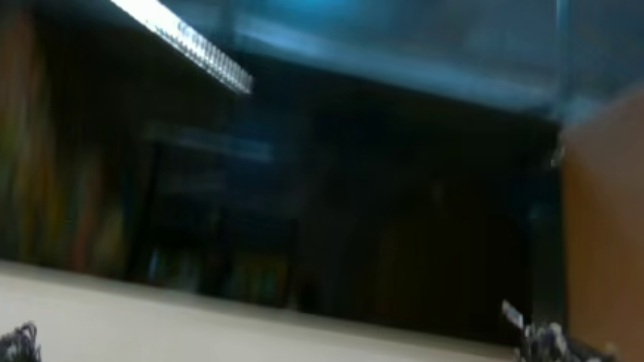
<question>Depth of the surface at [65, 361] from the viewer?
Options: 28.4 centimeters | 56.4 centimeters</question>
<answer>56.4 centimeters</answer>
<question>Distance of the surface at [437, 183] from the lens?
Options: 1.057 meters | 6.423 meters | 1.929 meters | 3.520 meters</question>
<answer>1.057 meters</answer>
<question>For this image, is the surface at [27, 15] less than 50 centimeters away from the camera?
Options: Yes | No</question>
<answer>No</answer>
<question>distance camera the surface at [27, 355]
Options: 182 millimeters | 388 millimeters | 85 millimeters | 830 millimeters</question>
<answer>85 millimeters</answer>
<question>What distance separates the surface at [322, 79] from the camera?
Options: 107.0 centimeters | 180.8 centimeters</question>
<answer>107.0 centimeters</answer>
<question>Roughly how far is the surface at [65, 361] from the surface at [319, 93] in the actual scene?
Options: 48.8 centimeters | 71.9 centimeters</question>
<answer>71.9 centimeters</answer>
